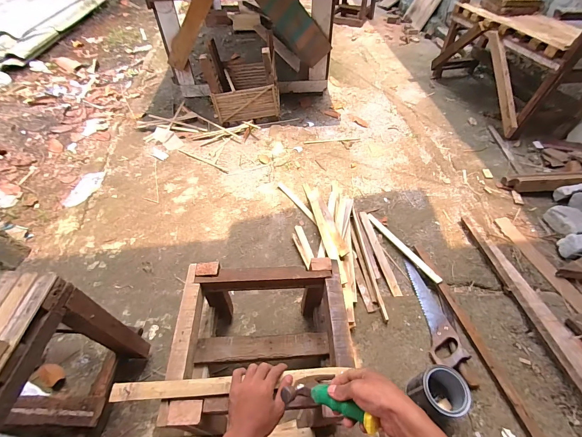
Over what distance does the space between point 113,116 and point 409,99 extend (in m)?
1.896

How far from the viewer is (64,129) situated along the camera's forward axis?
1677 mm

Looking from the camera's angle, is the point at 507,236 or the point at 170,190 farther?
the point at 170,190

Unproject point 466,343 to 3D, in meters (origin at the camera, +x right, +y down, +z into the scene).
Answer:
(0.544, 0.385, 0.883)

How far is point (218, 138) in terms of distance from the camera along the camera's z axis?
1.632 meters

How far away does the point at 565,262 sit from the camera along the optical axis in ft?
3.435

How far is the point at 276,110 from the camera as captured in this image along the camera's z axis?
1.652 meters

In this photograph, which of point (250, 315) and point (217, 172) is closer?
point (250, 315)

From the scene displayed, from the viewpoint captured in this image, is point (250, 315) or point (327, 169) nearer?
point (250, 315)

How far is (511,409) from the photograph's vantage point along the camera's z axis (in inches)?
30.18

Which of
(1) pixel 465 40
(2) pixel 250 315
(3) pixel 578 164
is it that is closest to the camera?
(2) pixel 250 315

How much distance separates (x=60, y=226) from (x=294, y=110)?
1.366 metres

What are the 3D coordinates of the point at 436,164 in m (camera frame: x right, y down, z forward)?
(0.732, -0.270, 1.433)

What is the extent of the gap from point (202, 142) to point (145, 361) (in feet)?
3.778

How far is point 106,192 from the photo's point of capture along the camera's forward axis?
1.346m

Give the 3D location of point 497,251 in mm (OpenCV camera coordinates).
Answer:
(779, 122, 1075)

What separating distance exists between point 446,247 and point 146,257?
3.857ft

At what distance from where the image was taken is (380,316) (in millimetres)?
933

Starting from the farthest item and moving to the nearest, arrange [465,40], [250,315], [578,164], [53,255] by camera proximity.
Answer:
[465,40]
[578,164]
[53,255]
[250,315]

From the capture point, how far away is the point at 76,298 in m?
0.537

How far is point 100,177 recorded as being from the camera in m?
1.428

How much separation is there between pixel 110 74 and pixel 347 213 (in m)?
2.334

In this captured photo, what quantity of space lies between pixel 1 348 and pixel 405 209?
127.0cm
